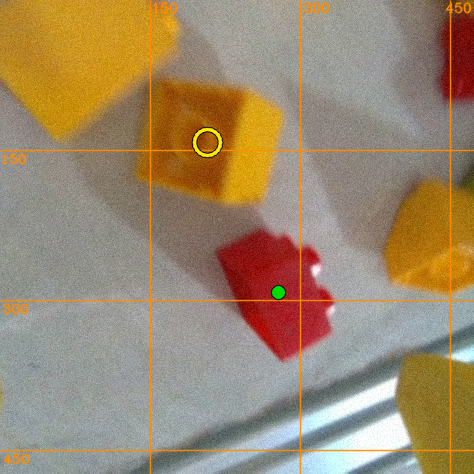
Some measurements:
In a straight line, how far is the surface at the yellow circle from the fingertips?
2.5 inches

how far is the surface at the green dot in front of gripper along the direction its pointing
1.3 inches

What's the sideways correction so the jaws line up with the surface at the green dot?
1.0 inches to the right

